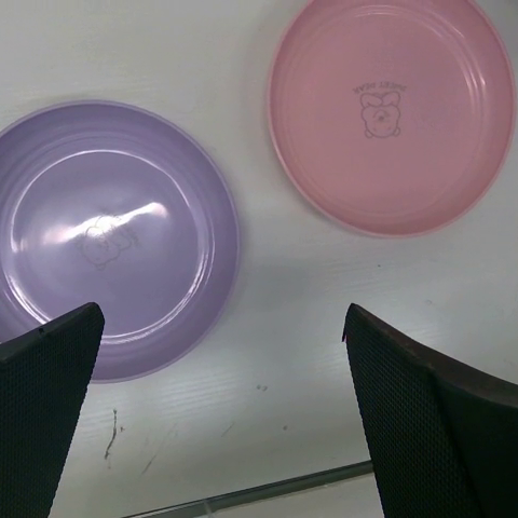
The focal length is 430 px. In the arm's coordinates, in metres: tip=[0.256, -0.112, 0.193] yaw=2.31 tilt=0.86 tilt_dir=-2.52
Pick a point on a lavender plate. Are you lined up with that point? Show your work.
Lavender plate: at (93, 202)
Going straight down, the gripper lands at: (198, 276)
Offset right in the picture ≈ -0.078 m
Offset up in the picture ≈ 0.055 m
Picture right, in the arm's axes = (cos(yaw), sin(yaw)) = (cos(2.31), sin(2.31)) = (-0.674, 0.739)
Picture up, in the arm's axes = (-sin(yaw), cos(yaw)) = (-0.739, -0.674)
Move = offset right × picture right + offset up × picture up = -0.078 × (-0.674, 0.739) + 0.055 × (-0.739, -0.674) = (0.012, -0.095) m
Target = tip + move = (0.256, -0.112) + (0.012, -0.095) = (0.268, -0.207) m
Length of the move = √(0.012² + (-0.095)²) = 0.096 m
Lined up (within 0.02 m)? 0.096 ≥ 0.02, so no
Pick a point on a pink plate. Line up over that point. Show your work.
Pink plate: at (393, 99)
Going straight down, the gripper lands at: (198, 276)
Offset right in the picture ≈ 0.155 m
Offset up in the picture ≈ 0.143 m
Picture right, in the arm's axes = (cos(yaw), sin(yaw)) = (cos(2.31), sin(2.31)) = (-0.674, 0.739)
Picture up, in the arm's axes = (-sin(yaw), cos(yaw)) = (-0.739, -0.674)
Move = offset right × picture right + offset up × picture up = 0.155 × (-0.674, 0.739) + 0.143 × (-0.739, -0.674) = (-0.210, 0.018) m
Target = tip + move = (0.256, -0.112) + (-0.210, 0.018) = (0.046, -0.094) m
Length of the move = √((-0.210)² + 0.018²) = 0.211 m
Lined up to begin with (within 0.02 m)? 0.211 ≥ 0.02, so no
